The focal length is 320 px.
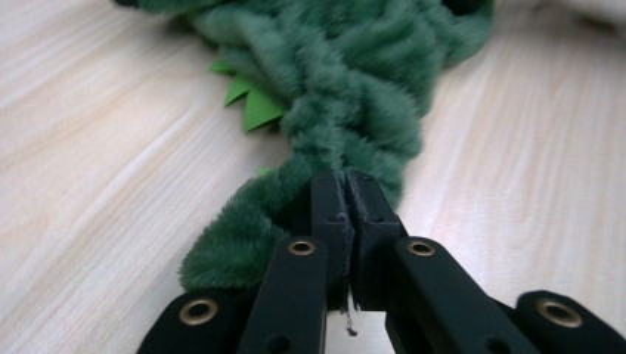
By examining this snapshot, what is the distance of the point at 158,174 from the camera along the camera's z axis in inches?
5.25

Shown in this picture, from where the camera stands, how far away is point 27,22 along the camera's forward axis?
0.161 meters

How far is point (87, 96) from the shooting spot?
0.146m

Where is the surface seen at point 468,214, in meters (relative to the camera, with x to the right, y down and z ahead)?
(0.072, 0.017, 0.147)

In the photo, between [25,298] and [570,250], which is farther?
[570,250]

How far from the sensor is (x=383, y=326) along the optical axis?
111 millimetres

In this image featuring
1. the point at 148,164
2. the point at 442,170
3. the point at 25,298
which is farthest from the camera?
the point at 442,170

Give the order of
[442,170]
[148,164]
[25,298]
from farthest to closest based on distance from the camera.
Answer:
[442,170] → [148,164] → [25,298]

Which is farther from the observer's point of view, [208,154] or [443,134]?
[443,134]

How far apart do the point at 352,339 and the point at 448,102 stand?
135 millimetres

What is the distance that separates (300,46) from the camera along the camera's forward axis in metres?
0.135

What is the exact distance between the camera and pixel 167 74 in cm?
15.9

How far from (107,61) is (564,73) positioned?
0.273 metres

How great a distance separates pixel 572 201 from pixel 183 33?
22.1 centimetres

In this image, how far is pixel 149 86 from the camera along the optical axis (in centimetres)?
15.4

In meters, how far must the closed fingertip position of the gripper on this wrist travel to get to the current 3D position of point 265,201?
0.029

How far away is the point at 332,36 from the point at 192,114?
0.073m

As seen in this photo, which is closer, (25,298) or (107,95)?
(25,298)

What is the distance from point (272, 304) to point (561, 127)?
206 millimetres

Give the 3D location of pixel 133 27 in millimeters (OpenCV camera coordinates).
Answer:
(-96, -80, 170)

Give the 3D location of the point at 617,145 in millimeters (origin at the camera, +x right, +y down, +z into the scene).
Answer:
(177, -19, 185)

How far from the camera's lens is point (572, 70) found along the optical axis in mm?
212

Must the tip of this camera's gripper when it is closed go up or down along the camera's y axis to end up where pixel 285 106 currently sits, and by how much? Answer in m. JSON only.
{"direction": "up", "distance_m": 0.039}

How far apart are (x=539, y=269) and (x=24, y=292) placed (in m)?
0.199

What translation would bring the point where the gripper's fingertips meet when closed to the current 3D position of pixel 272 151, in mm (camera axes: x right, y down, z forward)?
(-28, -19, 34)

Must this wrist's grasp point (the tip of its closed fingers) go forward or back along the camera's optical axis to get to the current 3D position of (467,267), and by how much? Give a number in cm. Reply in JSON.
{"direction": "forward", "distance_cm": 2.1}

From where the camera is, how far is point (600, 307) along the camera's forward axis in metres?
0.136
